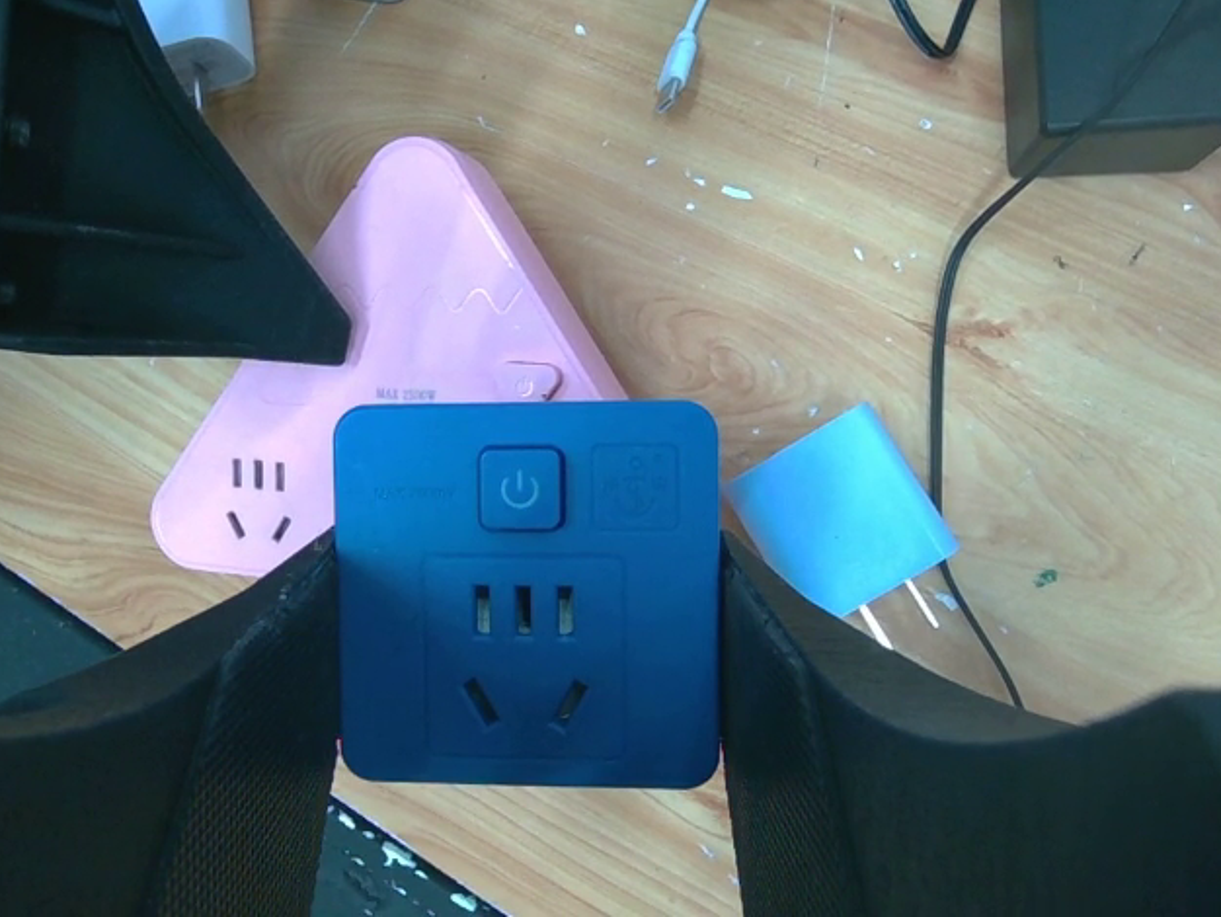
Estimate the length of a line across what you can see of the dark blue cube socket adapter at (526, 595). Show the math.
Real size: about 5.5 cm
Endpoints: (526, 404), (526, 783)
Apparent size = 783 - 404 = 379 px
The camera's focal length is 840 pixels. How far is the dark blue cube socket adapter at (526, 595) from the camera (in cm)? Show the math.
Distance from the camera = focal length * real size / apparent size = 840 * 5.5 / 379 = 12.2 cm
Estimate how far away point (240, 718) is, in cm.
9.2
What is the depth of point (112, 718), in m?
0.07
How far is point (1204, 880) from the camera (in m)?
0.04
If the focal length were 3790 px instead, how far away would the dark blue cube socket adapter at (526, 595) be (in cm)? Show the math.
Distance from the camera = focal length * real size / apparent size = 3790 * 5.5 / 379 = 55.0 cm
